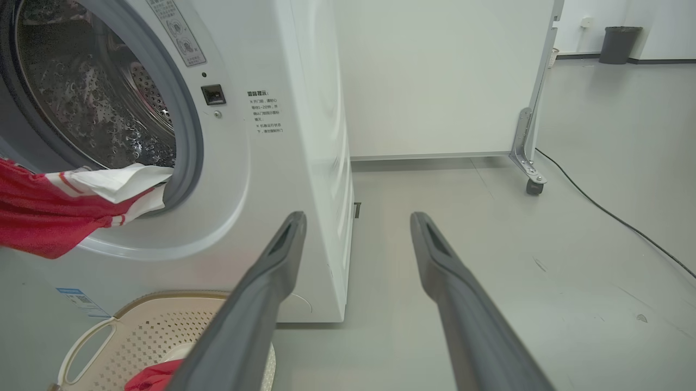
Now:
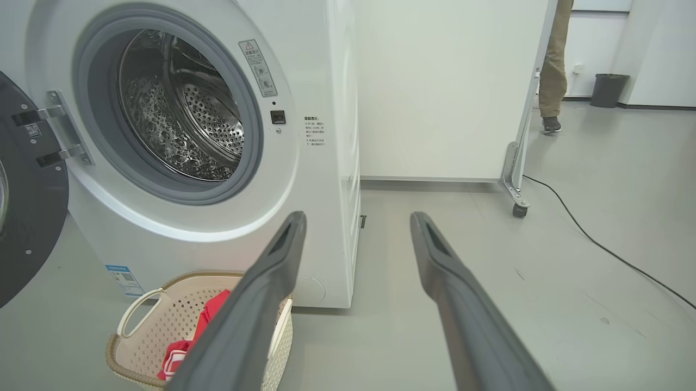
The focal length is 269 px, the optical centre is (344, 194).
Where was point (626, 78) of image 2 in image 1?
[639, 30]
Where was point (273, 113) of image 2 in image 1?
[205, 89]
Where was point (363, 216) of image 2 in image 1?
[357, 203]
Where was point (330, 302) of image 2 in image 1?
[319, 317]
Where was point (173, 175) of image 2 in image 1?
hidden
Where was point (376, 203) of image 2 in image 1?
[371, 188]
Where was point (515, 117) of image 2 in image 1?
[528, 78]
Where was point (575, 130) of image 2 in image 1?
[583, 91]
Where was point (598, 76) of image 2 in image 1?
[608, 29]
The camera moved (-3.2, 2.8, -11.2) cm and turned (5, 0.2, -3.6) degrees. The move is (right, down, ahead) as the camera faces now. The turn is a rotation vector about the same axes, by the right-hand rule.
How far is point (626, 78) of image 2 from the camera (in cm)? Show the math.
In image 1: (639, 30)
Lens distortion: too large to triangulate
Depth ≈ 218.1 cm
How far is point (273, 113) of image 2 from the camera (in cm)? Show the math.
In image 1: (205, 89)
Lens distortion: small
With the camera's turn undone = (205, 89) rotated by (-5, -0.2, 3.6) degrees = (214, 107)
Shift in x = 214 − 273 = -59 px
Pixels from centre = 214 − 344 = -130 px
Depth = (focal length × move right − pixels from centre × move ahead) / shift = (269 × (-3.2) − (-130) × (-11.2)) / (-59) = (-860.8 − 1456) / (-59) = -2316.8 / (-59) = 39.3 cm
